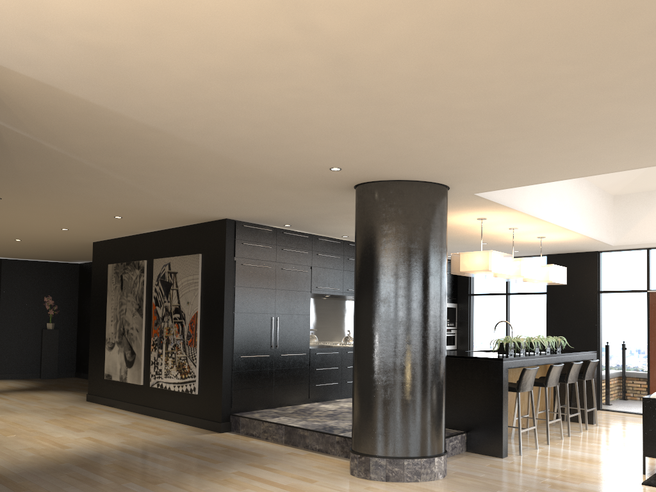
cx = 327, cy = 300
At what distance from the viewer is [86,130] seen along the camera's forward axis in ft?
13.0

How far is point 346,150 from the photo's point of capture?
432 cm

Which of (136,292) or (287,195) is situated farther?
(136,292)

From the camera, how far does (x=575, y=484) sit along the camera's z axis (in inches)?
201

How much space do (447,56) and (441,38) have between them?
0.58 ft

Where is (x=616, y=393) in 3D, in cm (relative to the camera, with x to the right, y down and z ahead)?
(488, 157, 956)

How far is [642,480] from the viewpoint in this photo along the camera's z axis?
17.4ft

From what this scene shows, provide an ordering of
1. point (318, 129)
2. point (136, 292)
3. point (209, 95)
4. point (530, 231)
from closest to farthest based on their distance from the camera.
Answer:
1. point (209, 95)
2. point (318, 129)
3. point (530, 231)
4. point (136, 292)

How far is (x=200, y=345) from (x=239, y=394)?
0.84 meters

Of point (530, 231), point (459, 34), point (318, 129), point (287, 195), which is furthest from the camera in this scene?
point (530, 231)

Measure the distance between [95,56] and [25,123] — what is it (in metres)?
1.34

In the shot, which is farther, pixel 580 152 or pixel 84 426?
pixel 84 426

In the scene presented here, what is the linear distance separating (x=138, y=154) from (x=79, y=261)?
9758mm

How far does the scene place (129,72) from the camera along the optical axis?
3010 mm

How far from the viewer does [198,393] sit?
7514 millimetres

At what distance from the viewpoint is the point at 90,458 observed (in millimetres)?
5743

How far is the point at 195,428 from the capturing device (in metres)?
7.39

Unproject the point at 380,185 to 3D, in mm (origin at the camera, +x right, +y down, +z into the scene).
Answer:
(482, -1059, 5220)

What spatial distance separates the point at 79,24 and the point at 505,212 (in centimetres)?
514

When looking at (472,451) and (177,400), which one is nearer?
(472,451)

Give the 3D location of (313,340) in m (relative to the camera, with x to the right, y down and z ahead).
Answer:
(-0.24, 0.67, 9.39)

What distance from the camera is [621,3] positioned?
7.52ft

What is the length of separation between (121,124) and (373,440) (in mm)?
3326
